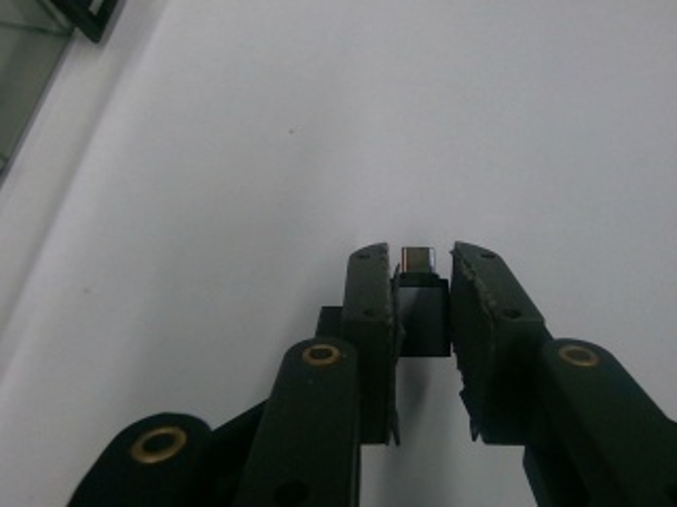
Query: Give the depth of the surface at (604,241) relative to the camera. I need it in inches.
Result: 5.1 inches
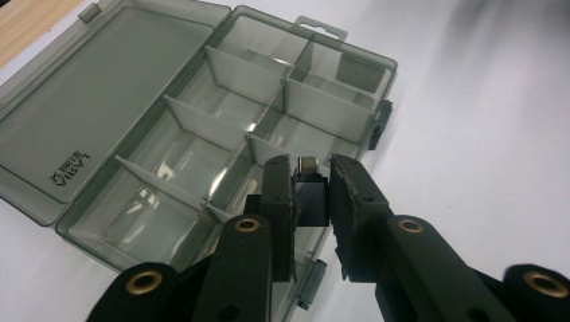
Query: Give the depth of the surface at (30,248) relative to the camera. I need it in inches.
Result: 7.4 inches
